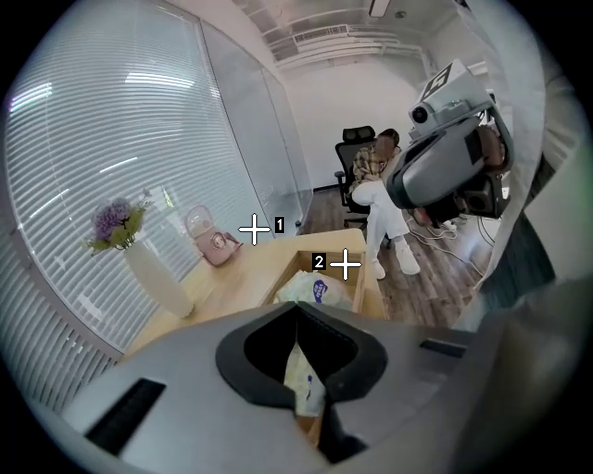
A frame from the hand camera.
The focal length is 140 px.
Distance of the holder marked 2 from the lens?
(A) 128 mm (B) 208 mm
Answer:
B
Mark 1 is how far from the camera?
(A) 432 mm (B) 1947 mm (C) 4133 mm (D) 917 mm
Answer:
D
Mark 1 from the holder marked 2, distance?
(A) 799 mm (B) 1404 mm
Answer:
A
